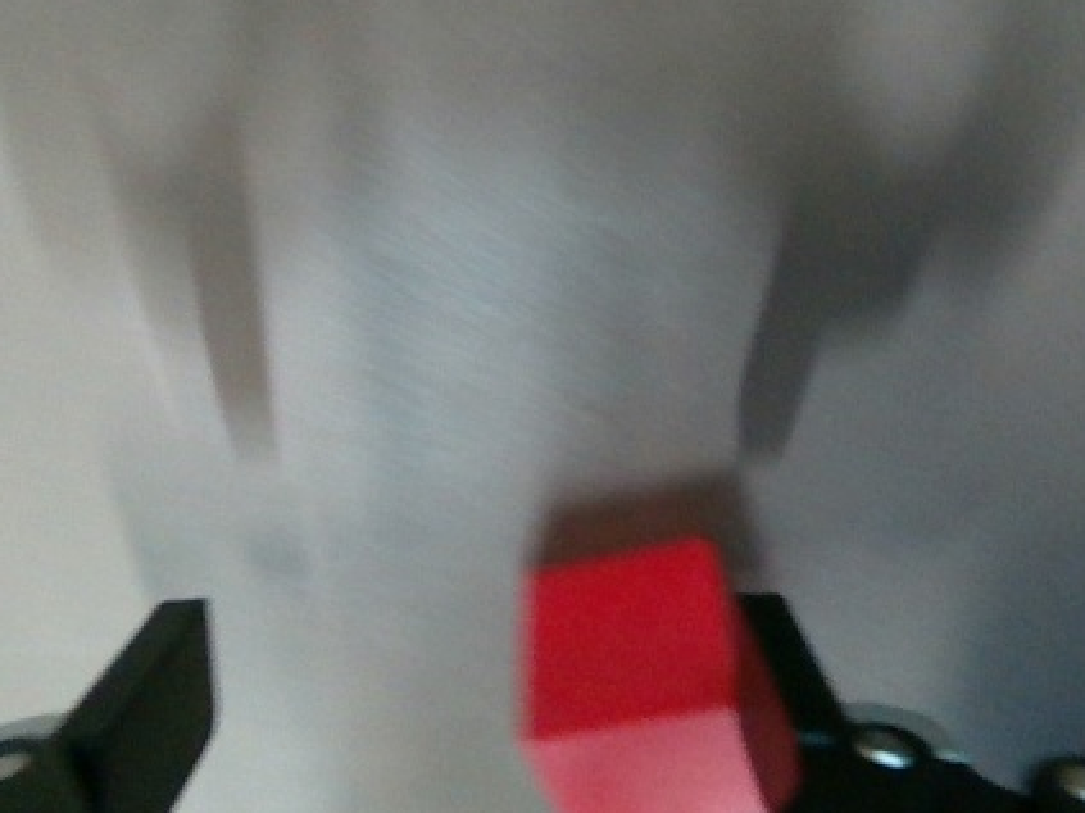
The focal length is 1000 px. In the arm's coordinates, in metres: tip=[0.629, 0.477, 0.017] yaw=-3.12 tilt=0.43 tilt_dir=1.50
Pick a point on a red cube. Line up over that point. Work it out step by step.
Red cube: pixel (642, 698)
Where the gripper would land: (486, 501)
Offset right in the image ≈ 0.028 m
Offset up in the image ≈ -0.010 m
Image right, in the arm's axes = (cos(yaw), sin(yaw)) = (cos(-3.12), sin(-3.12)) = (-1.000, -0.022)
Image up, in the arm's axes = (-sin(yaw), cos(yaw)) = (0.022, -1.000)
Move = offset right · image right + offset up · image up = 0.028 · (-1.000, -0.022) + (-0.010) · (0.022, -1.000) = (-0.028, 0.009) m
Goal = tip + move = (0.629, 0.477) + (-0.028, 0.009) = (0.601, 0.486) m
Length of the move = √((-0.028)² + 0.009²) = 0.029 m
Lined up before the move (within 0.02 m)? 0.029 ≥ 0.02, so no
